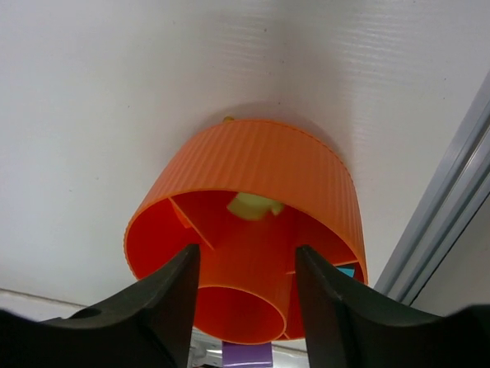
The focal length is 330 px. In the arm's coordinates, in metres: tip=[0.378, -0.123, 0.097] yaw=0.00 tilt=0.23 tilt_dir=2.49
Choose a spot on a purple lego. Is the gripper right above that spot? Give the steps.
Purple lego: at (247, 356)
Where the gripper would land: (276, 130)
Error right in the picture: about 0.001 m
Error up in the picture: about -0.093 m
Picture right, in the arm's axes = (cos(yaw), sin(yaw)) = (cos(0.00), sin(0.00)) = (1.000, 0.000)
Picture up, in the arm's axes = (-sin(yaw), cos(yaw)) = (0.000, 1.000)
Move = error right * picture right + error up * picture up = 0.001 * (1.000, 0.000) + (-0.093) * (0.000, 1.000) = (0.001, -0.093) m
Goal = tip + move = (0.378, -0.123) + (0.001, -0.093) = (0.379, -0.216) m
Distance to move = sqrt(0.001^2 + (-0.093)^2) = 0.093 m
Lined up (within 0.02 m)? 0.093 >= 0.02, so no
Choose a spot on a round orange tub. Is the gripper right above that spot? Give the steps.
Round orange tub: at (255, 169)
Where the gripper would land: (276, 130)
Error right in the picture: about -0.002 m
Error up in the picture: about 0.021 m, after correcting for the viewing angle (in raw pixels, the point is below the landing spot)
Picture right, in the arm's axes = (cos(yaw), sin(yaw)) = (cos(0.00), sin(0.00)) = (1.000, 0.000)
Picture up, in the arm's axes = (-sin(yaw), cos(yaw)) = (0.000, 1.000)
Move = error right * picture right + error up * picture up = -0.002 * (1.000, 0.000) + 0.021 * (0.000, 1.000) = (-0.002, 0.021) m
Goal = tip + move = (0.378, -0.123) + (-0.002, 0.021) = (0.376, -0.102) m
Distance to move = sqrt((-0.002)^2 + 0.021^2) = 0.021 m
Lined up (within 0.02 m)? 0.021 >= 0.02, so no
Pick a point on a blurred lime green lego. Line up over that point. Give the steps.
Blurred lime green lego: at (251, 205)
Where the gripper would land: (276, 130)
Error right in the picture: about -0.007 m
Error up in the picture: about -0.019 m
Picture right, in the arm's axes = (cos(yaw), sin(yaw)) = (cos(0.00), sin(0.00)) = (1.000, 0.000)
Picture up, in the arm's axes = (-sin(yaw), cos(yaw)) = (0.000, 1.000)
Move = error right * picture right + error up * picture up = -0.007 * (1.000, 0.000) + (-0.019) * (0.000, 1.000) = (-0.007, -0.019) m
Goal = tip + move = (0.378, -0.123) + (-0.007, -0.019) = (0.371, -0.142) m
Distance to move = sqrt((-0.007)^2 + (-0.019)^2) = 0.02025 m
Already lined up (within 0.02 m)? 0.02025 >= 0.02, so no
